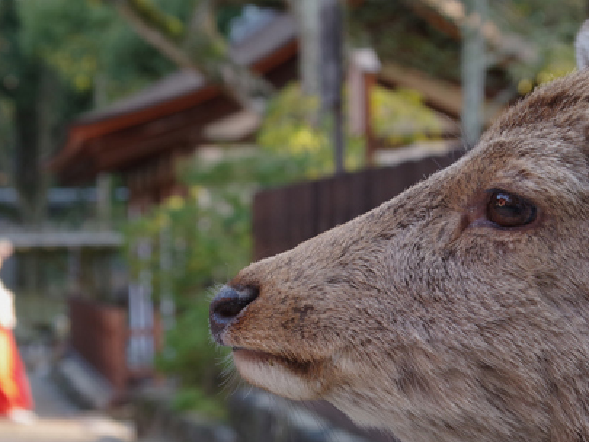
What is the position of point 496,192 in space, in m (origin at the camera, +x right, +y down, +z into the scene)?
(0.29, -0.04, 1.34)

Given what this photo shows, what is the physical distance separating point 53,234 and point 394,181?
16642 mm

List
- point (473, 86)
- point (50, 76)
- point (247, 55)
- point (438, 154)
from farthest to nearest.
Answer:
point (50, 76) → point (247, 55) → point (473, 86) → point (438, 154)

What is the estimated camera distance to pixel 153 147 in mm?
12460

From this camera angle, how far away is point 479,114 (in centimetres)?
659

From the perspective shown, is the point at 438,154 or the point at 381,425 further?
the point at 438,154

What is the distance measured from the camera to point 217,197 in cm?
801

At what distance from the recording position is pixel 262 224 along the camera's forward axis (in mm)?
6161

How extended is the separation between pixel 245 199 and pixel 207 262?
0.62m

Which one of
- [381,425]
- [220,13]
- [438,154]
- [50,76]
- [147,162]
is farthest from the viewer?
[50,76]

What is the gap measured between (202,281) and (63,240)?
37.6 feet

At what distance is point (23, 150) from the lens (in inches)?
1091

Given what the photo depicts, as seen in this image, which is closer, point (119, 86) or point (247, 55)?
point (247, 55)

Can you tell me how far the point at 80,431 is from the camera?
409 inches

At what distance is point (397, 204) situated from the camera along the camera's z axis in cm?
148

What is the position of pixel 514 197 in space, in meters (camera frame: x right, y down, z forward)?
(0.31, -0.03, 1.32)

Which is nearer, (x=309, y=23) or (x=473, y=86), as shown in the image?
(x=473, y=86)

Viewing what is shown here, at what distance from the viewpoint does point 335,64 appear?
5.73 m

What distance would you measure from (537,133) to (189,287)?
729cm

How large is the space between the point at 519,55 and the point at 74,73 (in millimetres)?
14206

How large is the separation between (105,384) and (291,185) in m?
8.43

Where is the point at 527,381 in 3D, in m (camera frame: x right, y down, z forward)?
(0.32, 0.22, 1.26)

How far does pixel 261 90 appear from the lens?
993 cm
